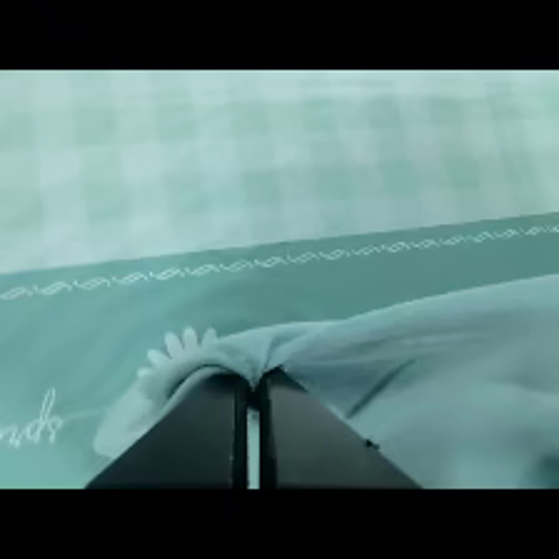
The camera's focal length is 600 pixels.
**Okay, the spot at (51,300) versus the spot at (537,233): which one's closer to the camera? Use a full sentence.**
Between the spot at (51,300) and the spot at (537,233), the one closer to the camera is the spot at (51,300).

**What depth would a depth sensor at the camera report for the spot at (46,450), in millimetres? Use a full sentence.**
The camera depth at the spot at (46,450) is 506 millimeters.

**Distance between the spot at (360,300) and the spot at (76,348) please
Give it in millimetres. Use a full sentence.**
Measured in 3D, the distance from the spot at (360,300) to the spot at (76,348) is 274 millimeters.

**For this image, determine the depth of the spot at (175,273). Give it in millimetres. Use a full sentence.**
The spot at (175,273) sits 561 millimeters from the camera.

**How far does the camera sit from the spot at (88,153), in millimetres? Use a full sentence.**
The distance between the lens and the spot at (88,153) is 567 millimeters.

